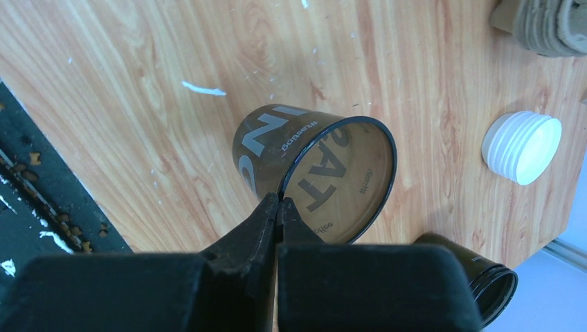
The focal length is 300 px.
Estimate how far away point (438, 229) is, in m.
0.43
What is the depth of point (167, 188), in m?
0.25
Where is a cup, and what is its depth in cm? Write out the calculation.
Pixel: (343, 180)
Edges: (248, 114), (385, 202)
Span in the image = sqrt((385 - 248)^2 + (202 - 114)^2) = 163 px
True span ≈ 10.7 cm
Depth = focal length * true span / span in the image = 300 * 10.7 / 163 = 19.7 cm
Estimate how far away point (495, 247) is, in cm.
53.0
